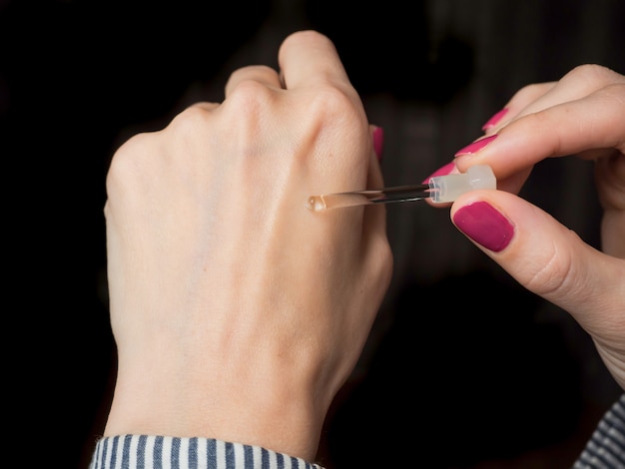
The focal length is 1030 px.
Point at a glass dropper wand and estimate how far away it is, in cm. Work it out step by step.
Position in the image: (410, 193)
Edge pixels: (307, 207), (494, 179)
Apparent size = √((494 − 307)² + (207 − 179)²) = 189 px
Physical size ≈ 5.2 cm
Distance = focal length × physical size ÷ apparent size = 1030 × 5.2 ÷ 189 = 28.3 cm
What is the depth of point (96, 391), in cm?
36.6
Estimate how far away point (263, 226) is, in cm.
28.6
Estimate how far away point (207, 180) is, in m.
0.292
